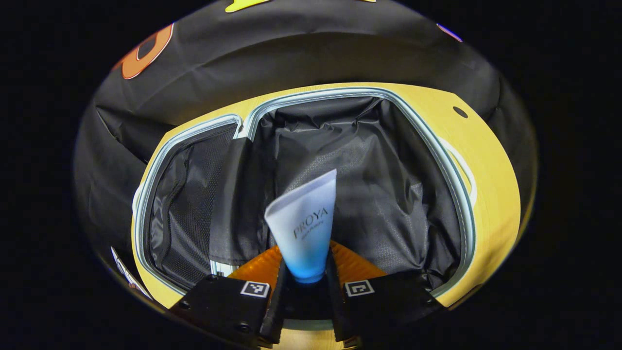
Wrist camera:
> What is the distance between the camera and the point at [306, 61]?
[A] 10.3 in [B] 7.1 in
[A] 10.3 in
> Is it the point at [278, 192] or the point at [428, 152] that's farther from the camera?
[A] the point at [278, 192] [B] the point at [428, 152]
[A] the point at [278, 192]
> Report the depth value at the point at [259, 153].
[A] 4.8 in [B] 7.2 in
[B] 7.2 in
